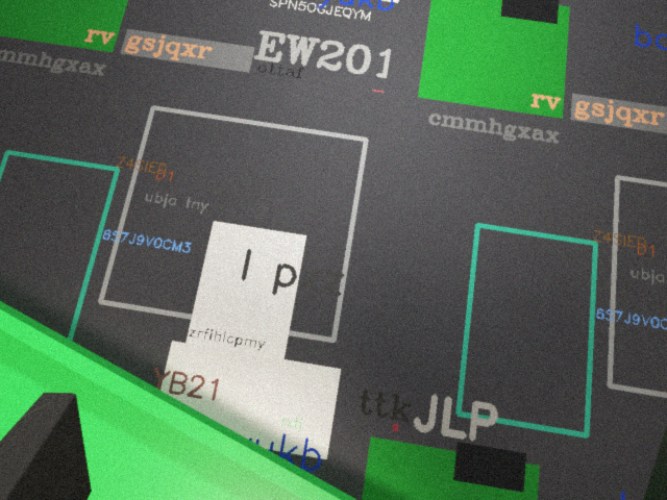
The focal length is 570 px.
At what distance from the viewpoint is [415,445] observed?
23.3cm

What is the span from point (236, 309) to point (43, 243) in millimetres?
92

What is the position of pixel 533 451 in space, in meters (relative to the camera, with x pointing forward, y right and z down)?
(0.233, 0.081, 0.082)

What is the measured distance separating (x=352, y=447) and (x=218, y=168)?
136 mm

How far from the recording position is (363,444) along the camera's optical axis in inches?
9.18

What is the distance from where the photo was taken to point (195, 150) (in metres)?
0.266

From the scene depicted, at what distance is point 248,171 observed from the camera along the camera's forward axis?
264mm

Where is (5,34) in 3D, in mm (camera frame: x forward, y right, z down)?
(282, -161, -106)

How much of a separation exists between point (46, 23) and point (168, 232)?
5.03 inches

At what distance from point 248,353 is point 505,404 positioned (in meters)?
0.109

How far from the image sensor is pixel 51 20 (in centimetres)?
28.4

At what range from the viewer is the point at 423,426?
23.5 centimetres

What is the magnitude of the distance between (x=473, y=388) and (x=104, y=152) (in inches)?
7.70

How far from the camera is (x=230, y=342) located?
0.244m

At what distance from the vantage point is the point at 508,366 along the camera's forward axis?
9.51 inches

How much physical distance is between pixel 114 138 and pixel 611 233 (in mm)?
231

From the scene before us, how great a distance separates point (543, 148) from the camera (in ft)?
0.877

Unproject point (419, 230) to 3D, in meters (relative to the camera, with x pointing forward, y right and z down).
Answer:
(0.257, 0.038, -0.009)
